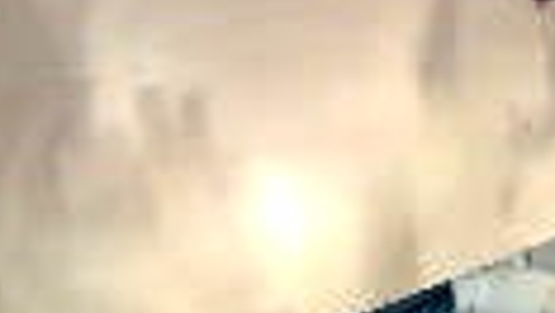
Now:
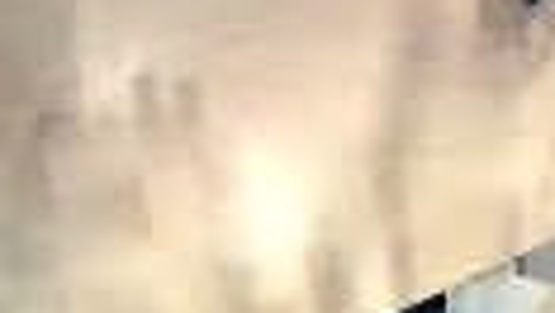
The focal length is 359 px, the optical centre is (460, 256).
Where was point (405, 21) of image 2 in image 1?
[417, 13]
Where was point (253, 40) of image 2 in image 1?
[272, 24]
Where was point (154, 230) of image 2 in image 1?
[167, 200]
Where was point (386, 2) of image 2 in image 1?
out of view
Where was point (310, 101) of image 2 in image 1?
[325, 85]
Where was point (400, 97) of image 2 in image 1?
[412, 85]
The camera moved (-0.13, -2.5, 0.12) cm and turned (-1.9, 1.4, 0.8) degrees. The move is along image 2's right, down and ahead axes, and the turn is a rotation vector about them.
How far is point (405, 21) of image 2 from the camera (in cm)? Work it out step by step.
In image 1: (417, 13)
Lens distortion: too large to triangulate
Depth ≈ 28.8 cm
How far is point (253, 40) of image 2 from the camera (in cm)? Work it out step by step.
In image 1: (272, 24)
Lens distortion: too large to triangulate
Depth ≈ 21.1 cm
